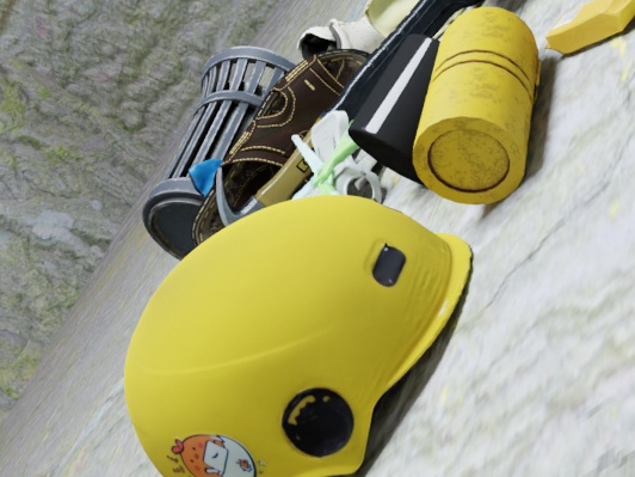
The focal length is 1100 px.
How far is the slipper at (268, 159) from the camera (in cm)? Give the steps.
Edge pixels: (353, 50), (194, 242)
Real size across the line of sight: about 25.0 cm
Size in pixels = sqrt((353 - 194)^2 + (242 - 50)^2) = 249 px
Distance from the camera = focal length * real size / size in pixels = 1100 * 25.0 / 249 = 110.4 cm
